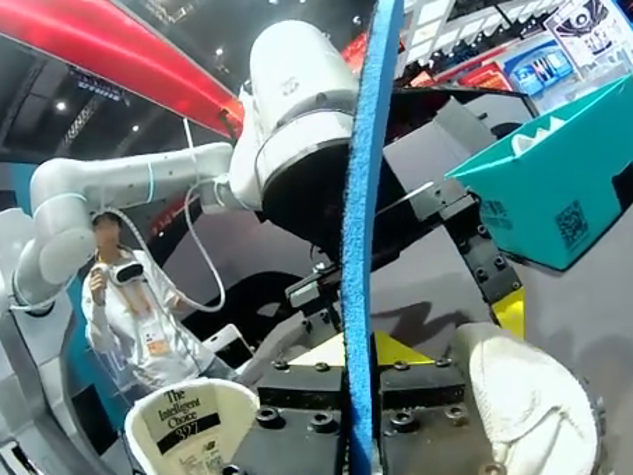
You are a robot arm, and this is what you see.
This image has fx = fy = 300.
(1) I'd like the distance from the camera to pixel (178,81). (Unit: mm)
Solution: 4895
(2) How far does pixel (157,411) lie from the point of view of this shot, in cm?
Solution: 10.6
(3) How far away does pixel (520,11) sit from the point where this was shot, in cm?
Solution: 452.7
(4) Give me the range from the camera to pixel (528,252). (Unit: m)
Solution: 0.303
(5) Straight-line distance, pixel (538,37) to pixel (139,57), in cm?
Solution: 848.4
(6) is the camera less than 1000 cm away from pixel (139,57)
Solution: yes
